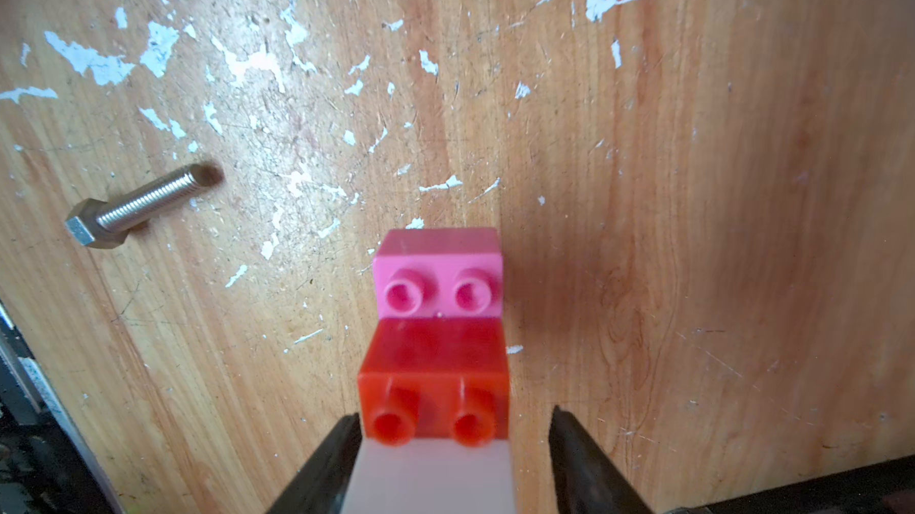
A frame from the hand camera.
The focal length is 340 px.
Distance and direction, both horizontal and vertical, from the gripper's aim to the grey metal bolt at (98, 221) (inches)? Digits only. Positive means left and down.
+7.0, -0.8

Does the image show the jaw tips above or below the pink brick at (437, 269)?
below

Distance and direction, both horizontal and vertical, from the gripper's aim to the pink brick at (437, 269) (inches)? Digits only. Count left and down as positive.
+0.2, -1.7

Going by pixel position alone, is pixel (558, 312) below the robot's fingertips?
no

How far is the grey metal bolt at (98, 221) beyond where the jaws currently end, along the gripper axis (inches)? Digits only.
3.5

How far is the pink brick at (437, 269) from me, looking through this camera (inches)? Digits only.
3.3

